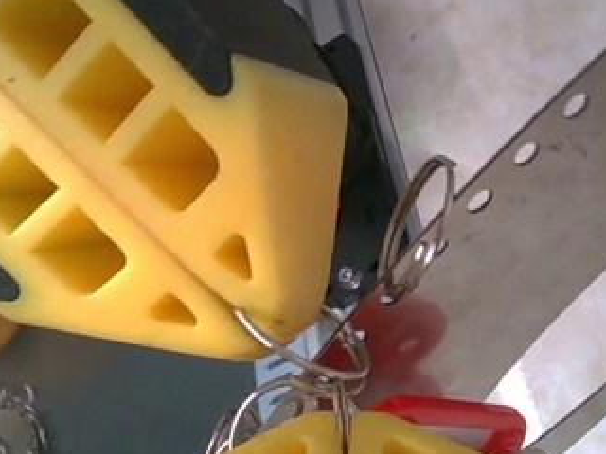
**Question:** What distance separates point (245,82) from the camera, in metres?
**Answer:** 0.090 m

**Question:** Is point (8,369) or point (158,436) the nearer one?
**Answer:** point (158,436)

**Question:** What's the z-distance of point (27,171) from the camera, in metres?
**Answer:** 0.102 m

**Question:** Estimate the camera's range to point (86,235). Report lengths in metres.
**Answer:** 0.106 m

**Question:** Estimate the distance between the camera and point (319,0). Report lengths in metres.
**Answer:** 0.567 m

**Question:** Estimate how far from the lens point (347,254) is. Report lengths in metres.
**Answer:** 0.438 m

